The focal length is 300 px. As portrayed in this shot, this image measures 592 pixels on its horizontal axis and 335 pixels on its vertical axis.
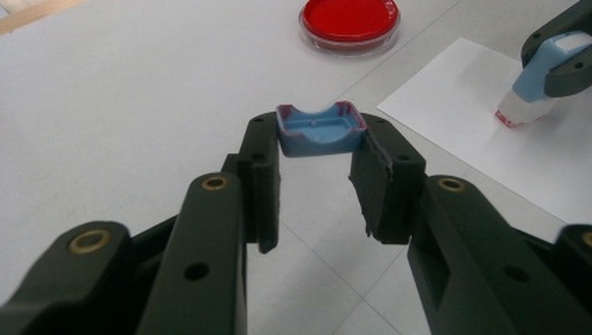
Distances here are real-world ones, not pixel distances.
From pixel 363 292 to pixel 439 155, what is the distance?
91 millimetres

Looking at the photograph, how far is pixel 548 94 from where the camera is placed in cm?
15.2

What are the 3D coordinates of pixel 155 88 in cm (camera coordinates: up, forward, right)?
(5.9, 22.7, -10.5)

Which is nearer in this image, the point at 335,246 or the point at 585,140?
the point at 335,246

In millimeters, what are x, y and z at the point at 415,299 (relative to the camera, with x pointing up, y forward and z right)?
(-58, 132, 52)

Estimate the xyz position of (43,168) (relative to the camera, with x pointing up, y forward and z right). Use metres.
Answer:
(0.000, 0.190, -0.159)

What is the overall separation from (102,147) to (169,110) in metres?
0.049

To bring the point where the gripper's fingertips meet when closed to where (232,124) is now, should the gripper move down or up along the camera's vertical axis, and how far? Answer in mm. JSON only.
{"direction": "up", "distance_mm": 24}

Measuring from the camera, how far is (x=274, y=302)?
0.136 meters

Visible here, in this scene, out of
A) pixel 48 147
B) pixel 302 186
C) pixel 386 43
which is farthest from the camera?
pixel 386 43

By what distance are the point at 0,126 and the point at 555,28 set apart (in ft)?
1.150

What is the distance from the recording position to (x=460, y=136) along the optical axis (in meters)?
0.181

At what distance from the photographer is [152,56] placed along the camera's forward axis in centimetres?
25.1

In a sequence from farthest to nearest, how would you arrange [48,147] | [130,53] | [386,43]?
[130,53], [386,43], [48,147]

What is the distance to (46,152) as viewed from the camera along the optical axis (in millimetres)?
197

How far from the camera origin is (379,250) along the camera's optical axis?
0.480ft

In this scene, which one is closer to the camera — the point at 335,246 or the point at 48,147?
the point at 335,246

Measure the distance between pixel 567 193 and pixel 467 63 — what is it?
110 millimetres

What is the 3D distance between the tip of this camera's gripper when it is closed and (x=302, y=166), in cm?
7.0

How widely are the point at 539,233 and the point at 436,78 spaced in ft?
0.385

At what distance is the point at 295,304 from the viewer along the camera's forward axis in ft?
0.443

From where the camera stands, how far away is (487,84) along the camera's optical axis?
8.07 inches

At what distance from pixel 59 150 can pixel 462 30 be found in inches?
12.17

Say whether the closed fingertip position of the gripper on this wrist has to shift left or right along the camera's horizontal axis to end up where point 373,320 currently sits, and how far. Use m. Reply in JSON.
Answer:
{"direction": "right", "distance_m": 0.028}

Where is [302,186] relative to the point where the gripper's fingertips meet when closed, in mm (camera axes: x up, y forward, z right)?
(-15, 62, -1)

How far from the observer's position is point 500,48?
0.740ft

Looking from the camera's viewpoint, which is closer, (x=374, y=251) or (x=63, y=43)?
(x=374, y=251)
